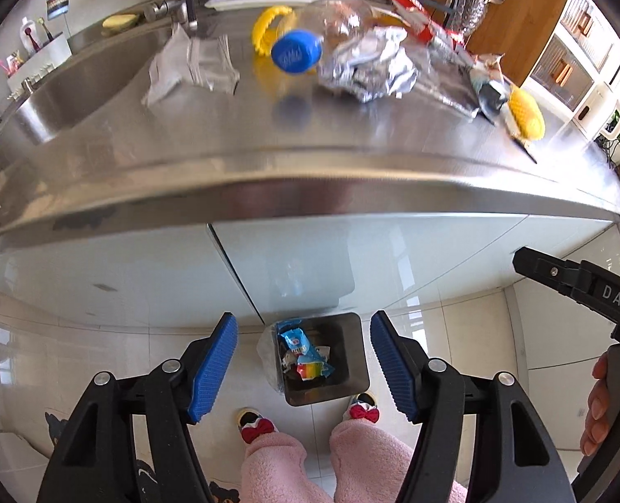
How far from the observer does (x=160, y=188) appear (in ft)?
0.35

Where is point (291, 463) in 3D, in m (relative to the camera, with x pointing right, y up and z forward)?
(-0.043, -0.511, 0.449)

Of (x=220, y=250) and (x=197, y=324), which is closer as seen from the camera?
(x=220, y=250)

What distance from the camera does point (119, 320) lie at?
0.59 metres

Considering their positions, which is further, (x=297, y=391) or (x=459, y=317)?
(x=459, y=317)

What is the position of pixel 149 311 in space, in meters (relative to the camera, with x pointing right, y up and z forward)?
(-0.363, -0.137, 0.480)

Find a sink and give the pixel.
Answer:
(79,77)

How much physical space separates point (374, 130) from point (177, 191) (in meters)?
0.12

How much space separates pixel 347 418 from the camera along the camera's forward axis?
2.280 feet

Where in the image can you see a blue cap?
[297, 53]

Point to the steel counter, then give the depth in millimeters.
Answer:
(305,172), 118 millimeters

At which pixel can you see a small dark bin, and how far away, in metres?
(356, 357), 0.564 metres

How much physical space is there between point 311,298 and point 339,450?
1.469ft

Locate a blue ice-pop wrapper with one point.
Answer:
[297,344]

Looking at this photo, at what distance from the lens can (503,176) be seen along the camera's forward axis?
140 millimetres

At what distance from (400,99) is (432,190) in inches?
3.20

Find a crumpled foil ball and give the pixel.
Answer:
(370, 70)

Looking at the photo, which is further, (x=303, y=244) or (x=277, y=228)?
(x=303, y=244)

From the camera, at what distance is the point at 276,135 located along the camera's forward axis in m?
0.13

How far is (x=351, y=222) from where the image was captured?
0.682ft

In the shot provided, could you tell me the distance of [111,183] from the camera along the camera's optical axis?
10.6cm

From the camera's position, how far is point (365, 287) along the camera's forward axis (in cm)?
44.1

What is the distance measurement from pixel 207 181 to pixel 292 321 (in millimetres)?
568
